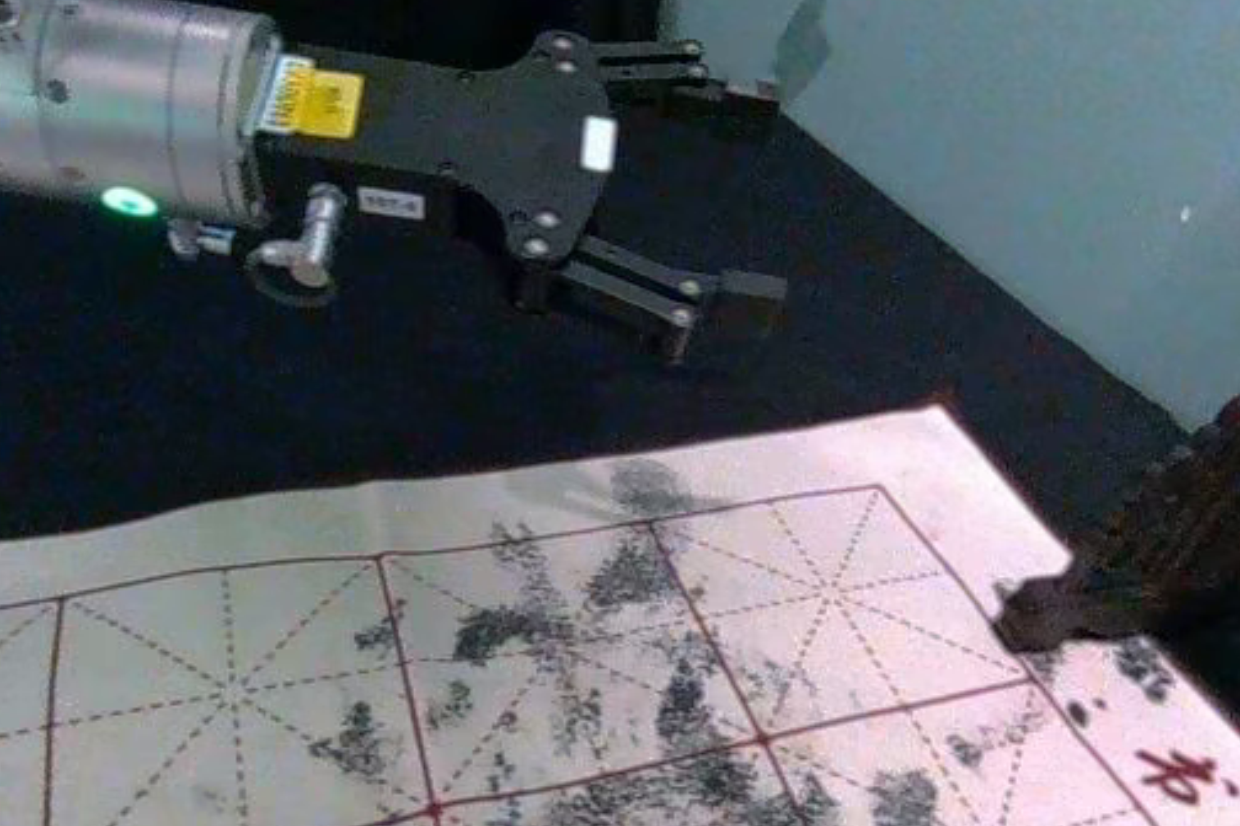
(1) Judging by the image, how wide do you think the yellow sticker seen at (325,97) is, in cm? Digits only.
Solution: 2.1
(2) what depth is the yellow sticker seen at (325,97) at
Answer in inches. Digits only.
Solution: 10.3
